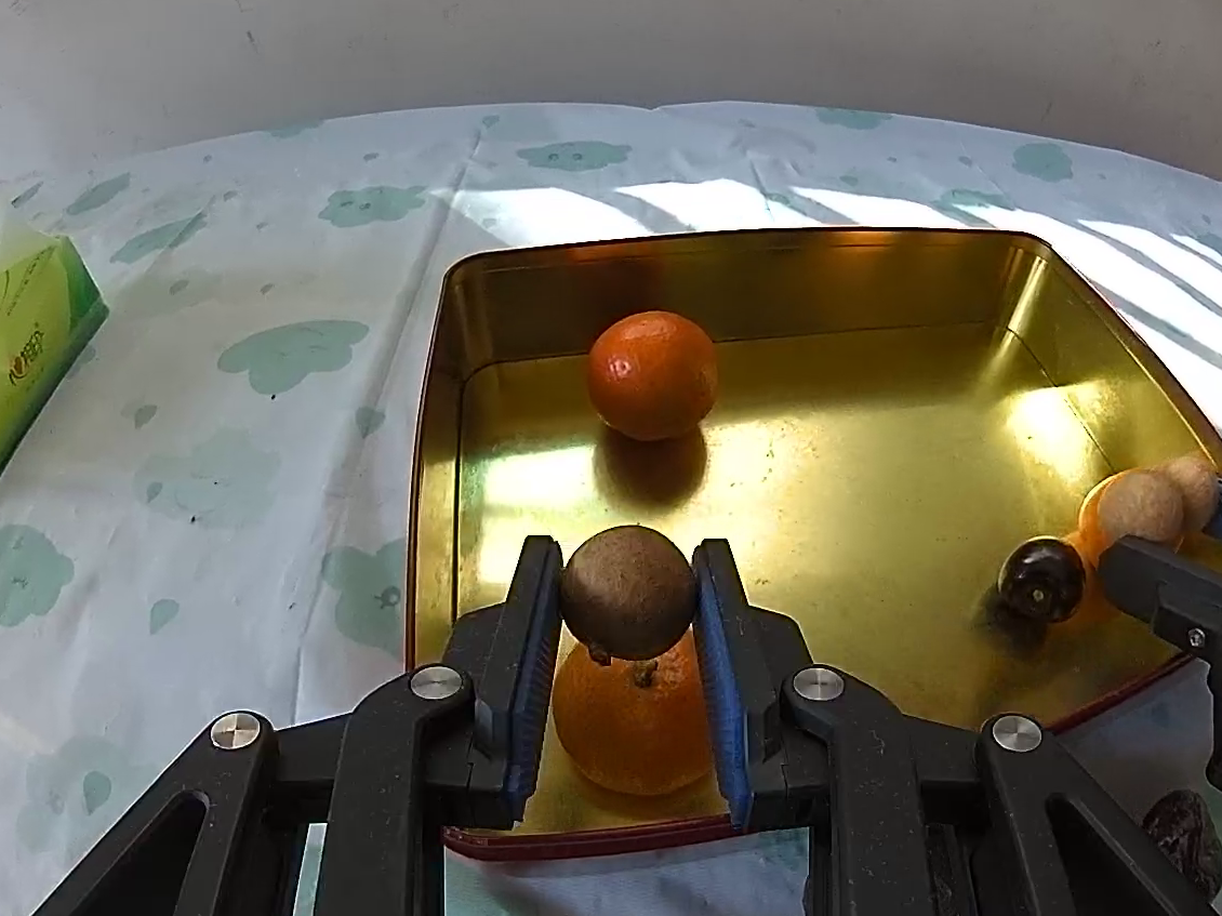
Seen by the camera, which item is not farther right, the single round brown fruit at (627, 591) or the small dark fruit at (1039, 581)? the single round brown fruit
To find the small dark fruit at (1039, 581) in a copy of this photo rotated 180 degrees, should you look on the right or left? left
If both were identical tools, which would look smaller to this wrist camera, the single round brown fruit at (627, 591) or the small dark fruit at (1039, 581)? the small dark fruit
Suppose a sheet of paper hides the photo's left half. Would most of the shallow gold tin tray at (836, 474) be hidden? no
